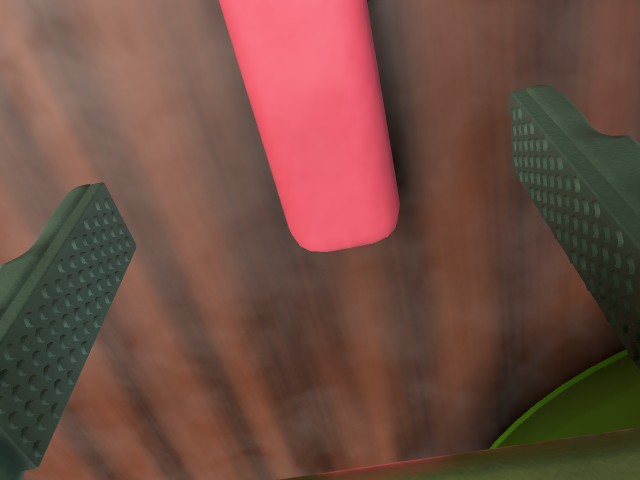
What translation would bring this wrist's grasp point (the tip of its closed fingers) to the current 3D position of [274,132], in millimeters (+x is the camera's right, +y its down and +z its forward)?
(-14, -23, 61)

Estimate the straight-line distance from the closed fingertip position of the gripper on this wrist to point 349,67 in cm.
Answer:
6.5

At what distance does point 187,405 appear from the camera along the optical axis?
339 millimetres

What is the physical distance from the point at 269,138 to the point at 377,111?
0.137ft

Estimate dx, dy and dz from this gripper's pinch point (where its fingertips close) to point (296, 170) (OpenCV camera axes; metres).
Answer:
(-0.006, -0.010, 0.069)

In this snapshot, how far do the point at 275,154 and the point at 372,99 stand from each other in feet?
0.14

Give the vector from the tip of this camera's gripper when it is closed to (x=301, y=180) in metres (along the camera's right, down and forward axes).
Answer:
(-0.004, -0.006, 0.071)

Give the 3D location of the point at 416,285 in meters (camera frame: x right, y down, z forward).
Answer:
(0.050, 0.023, 0.286)

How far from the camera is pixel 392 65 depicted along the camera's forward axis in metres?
0.22

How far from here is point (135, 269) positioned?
0.914 ft

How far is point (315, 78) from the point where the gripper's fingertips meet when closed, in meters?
0.06

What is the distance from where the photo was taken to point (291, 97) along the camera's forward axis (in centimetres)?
19.7

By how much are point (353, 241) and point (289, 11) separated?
0.10 meters

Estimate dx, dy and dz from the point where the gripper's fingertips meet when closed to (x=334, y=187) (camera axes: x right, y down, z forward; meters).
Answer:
(0.009, -0.004, 0.073)

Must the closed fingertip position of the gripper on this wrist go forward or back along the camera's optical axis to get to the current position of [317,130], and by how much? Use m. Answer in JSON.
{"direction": "forward", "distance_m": 0.059}

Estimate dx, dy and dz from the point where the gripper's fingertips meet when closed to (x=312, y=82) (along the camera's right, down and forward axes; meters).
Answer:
(0.001, -0.038, 0.049)

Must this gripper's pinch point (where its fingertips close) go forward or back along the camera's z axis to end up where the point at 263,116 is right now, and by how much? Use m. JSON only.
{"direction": "forward", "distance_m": 0.060}

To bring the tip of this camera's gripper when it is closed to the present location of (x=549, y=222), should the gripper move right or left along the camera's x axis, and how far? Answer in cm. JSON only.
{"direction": "right", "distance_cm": 5.3}

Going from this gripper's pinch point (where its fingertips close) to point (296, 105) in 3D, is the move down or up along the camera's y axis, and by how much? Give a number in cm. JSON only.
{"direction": "up", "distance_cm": 3.1}

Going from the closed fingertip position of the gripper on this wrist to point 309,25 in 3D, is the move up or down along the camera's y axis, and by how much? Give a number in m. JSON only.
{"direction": "up", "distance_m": 0.054}
